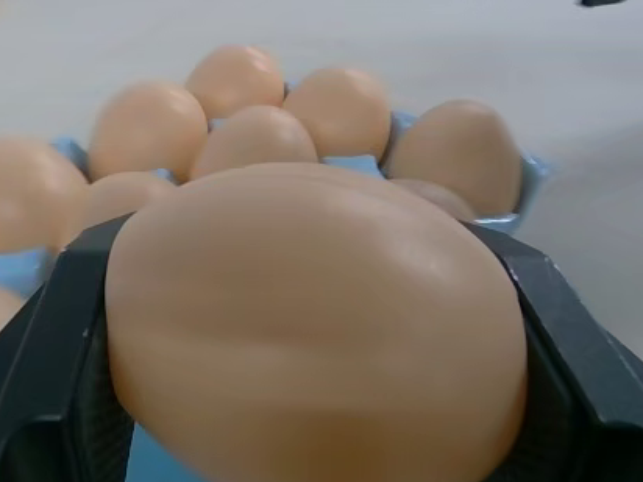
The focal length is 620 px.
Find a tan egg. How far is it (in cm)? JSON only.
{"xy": [316, 334], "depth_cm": 6.2}
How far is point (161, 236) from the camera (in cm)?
7.0
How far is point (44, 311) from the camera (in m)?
0.068
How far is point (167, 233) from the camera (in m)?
0.070
